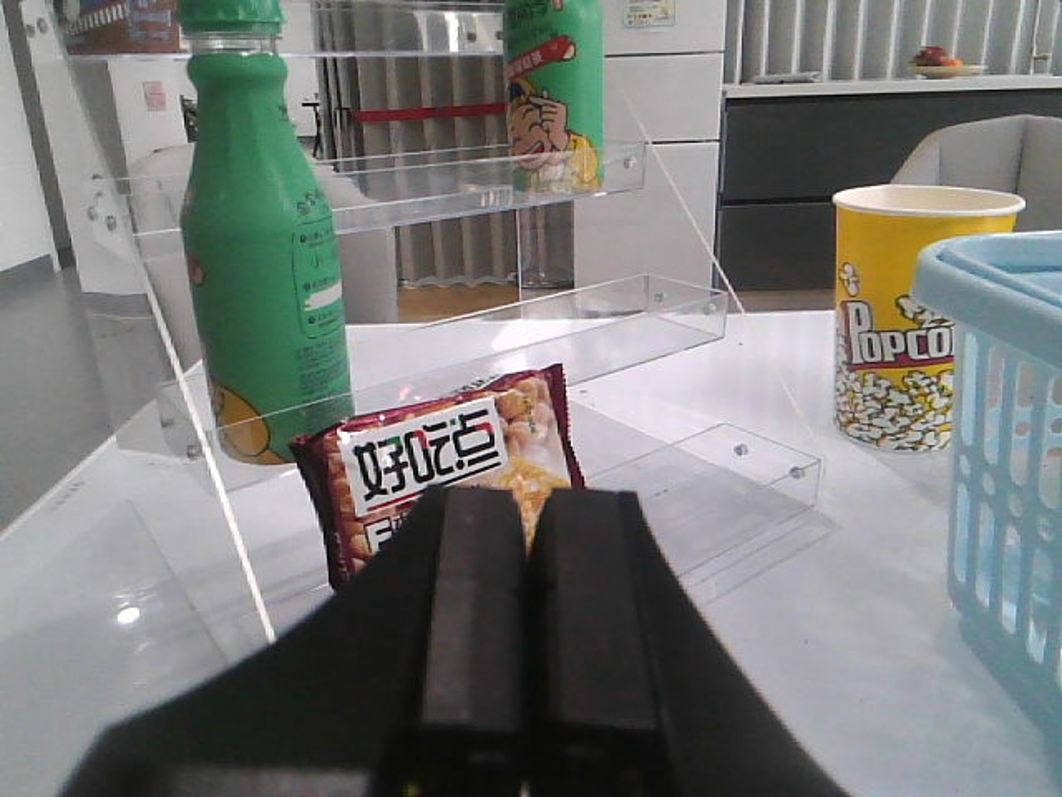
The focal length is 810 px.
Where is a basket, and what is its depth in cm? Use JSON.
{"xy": [993, 283], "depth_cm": 31.8}
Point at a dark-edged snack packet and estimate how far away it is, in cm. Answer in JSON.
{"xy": [495, 432], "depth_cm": 39.1}
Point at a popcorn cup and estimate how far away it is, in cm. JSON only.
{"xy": [893, 382], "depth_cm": 57.6}
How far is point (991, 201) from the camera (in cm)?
56.9
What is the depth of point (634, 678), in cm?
7.5
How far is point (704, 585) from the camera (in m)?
0.451
